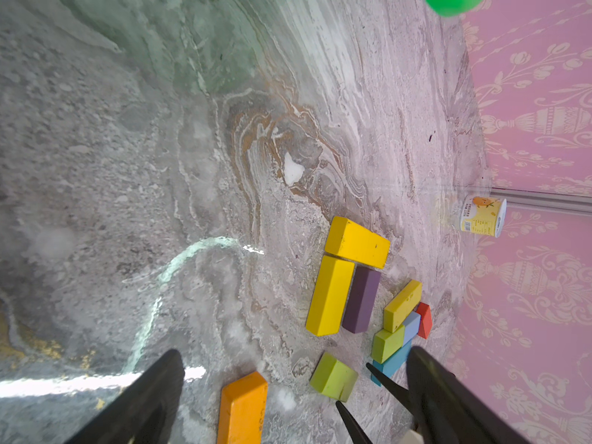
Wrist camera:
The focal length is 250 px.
Operator: Which direction, left or right, aligns the end effector with the lime green block near <333, 378>? Tell me briefly.
Robot: The lime green block near <333, 378>? right.
Operator: How far sideways must you move the gripper to be aligned with the short yellow block near <353, 242> in cm? No need to be exact. Tell me briefly.
Robot: That's 5 cm to the right.
Operator: Compute the left/right, up/down and forward/back components of the move to the orange block near <242, 407>, in the hand frame. (in cm) No need to be exact. Tell me briefly.
Robot: 3 cm to the left, 8 cm down and 3 cm forward.
